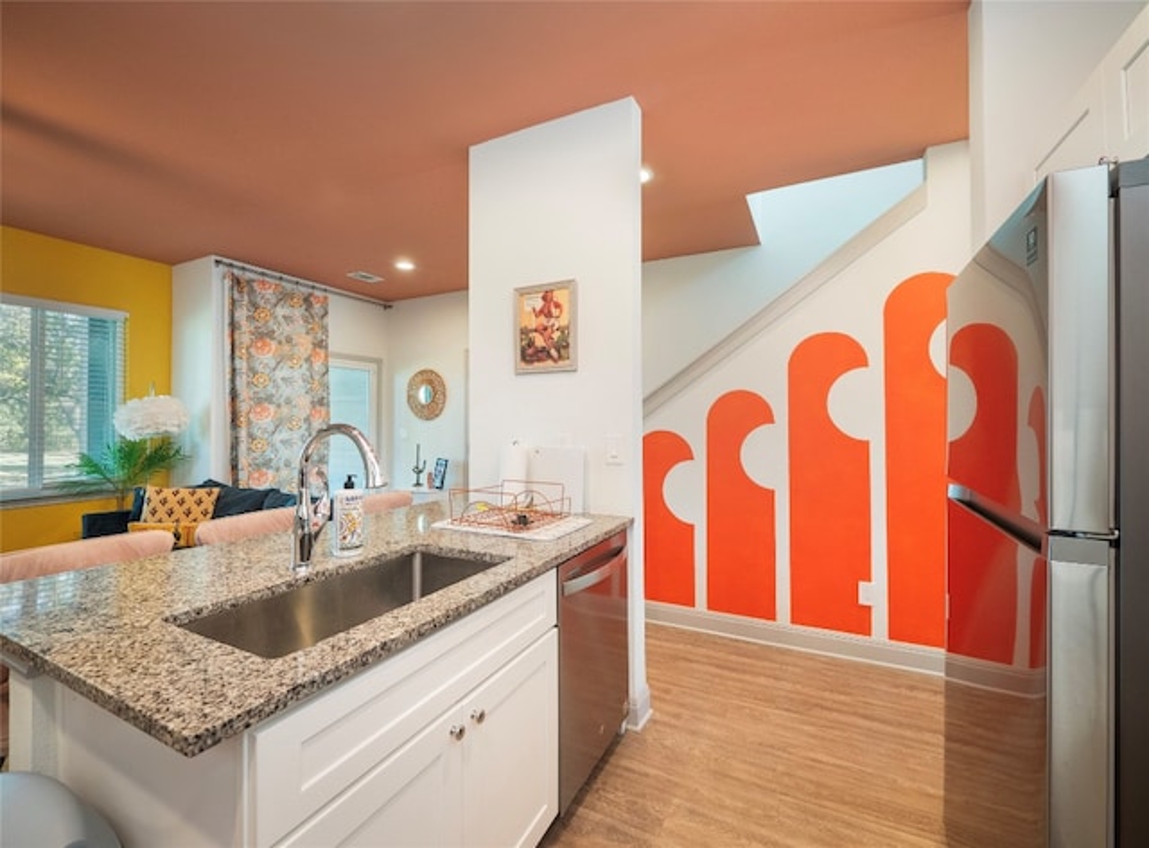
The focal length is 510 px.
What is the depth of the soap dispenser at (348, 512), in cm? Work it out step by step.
Edges: (348, 476), (348, 556)
True size ≈ 23.6 cm
Size in pixels = 556 - 476 = 80 px
Depth = focal length × true size / size in pixels = 510 × 23.6 / 80 = 150.4 cm
